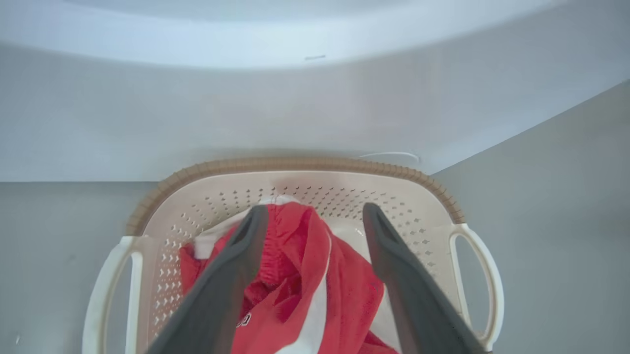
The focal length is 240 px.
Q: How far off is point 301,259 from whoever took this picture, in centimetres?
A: Somewhere near 16.4 cm.
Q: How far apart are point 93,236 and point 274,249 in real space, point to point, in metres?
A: They're about 0.244 m apart.
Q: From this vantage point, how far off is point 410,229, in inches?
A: The camera is 10.7 in from point 410,229.
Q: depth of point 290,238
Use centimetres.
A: 17.5 cm.
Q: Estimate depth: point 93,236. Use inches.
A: Roughly 10.4 in.
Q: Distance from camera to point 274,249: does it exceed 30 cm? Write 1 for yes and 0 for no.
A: 0
